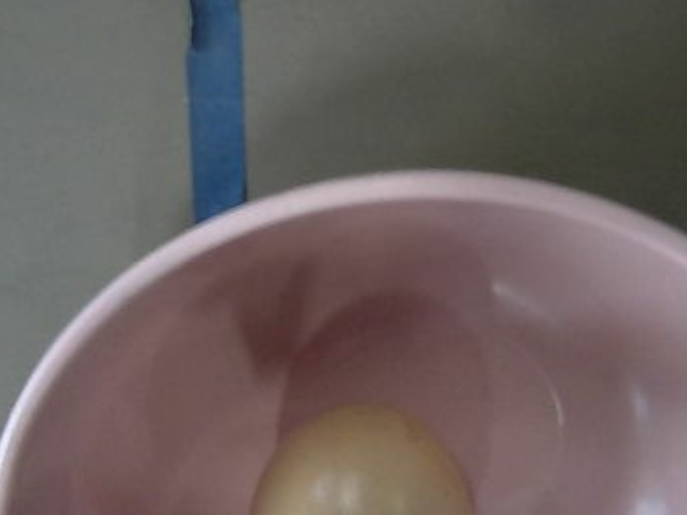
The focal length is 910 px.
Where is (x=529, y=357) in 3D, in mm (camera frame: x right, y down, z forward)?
(36, 20, 175)

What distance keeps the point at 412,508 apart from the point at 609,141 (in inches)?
3.00

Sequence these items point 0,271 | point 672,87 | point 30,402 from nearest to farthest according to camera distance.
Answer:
point 30,402 < point 672,87 < point 0,271

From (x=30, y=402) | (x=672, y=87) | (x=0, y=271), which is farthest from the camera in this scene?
(x=0, y=271)

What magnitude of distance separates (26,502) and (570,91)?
11.5 cm

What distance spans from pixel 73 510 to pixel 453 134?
0.308ft

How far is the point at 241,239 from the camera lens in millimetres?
123

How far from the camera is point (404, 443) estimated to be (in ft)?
0.531

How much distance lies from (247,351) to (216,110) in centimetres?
4.6

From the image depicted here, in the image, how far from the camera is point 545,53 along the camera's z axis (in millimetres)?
163

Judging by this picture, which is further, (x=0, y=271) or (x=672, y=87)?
(x=0, y=271)

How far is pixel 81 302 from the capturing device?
0.608 ft

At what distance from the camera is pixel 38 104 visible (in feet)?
0.570

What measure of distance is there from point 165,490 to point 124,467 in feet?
0.049

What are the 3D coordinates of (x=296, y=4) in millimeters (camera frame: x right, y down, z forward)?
(-8, -45, 164)

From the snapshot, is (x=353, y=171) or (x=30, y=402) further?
(x=353, y=171)

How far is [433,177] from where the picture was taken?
0.374ft

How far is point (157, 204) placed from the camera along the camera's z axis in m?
0.177

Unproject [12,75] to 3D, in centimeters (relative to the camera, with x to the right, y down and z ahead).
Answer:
(-6.1, -3.4, 17.3)

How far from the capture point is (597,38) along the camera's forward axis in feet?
0.530

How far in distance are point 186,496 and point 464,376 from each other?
0.060 m

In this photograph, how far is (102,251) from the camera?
7.14 inches
